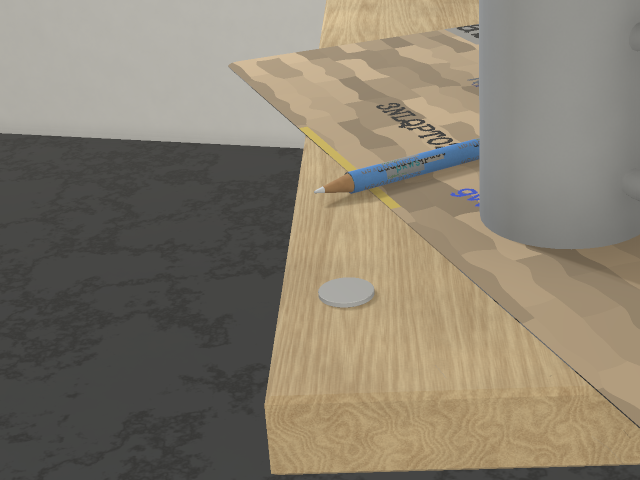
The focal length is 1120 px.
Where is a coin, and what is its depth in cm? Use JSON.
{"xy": [346, 292], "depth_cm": 39.9}
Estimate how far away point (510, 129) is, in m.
0.415
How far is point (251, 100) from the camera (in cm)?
329.9
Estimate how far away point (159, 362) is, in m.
2.221
